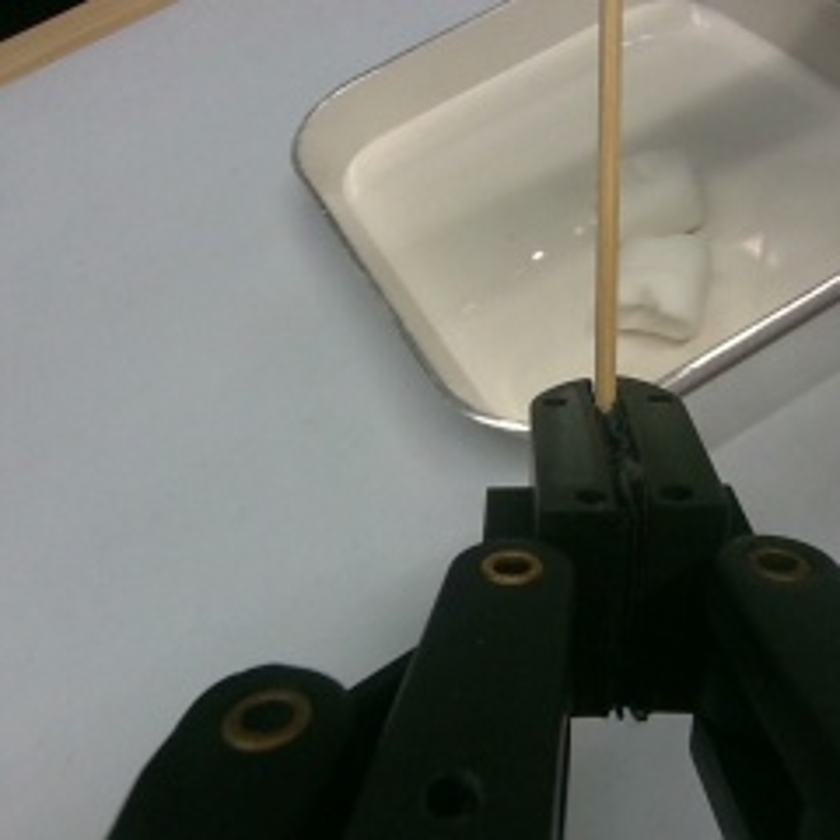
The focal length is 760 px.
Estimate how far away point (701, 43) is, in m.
0.237
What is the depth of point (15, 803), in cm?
15.4
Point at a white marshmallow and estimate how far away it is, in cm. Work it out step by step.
Position in the image: (666, 260)
Endpoints: (665, 236), (665, 334)
Size in pixels = 334 - 236 = 98 px
Actual size ~ 2.3 cm
Depth = focal length * actual size / size in pixels = 760 * 2.3 / 98 = 17.8 cm
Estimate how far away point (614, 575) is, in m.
0.078
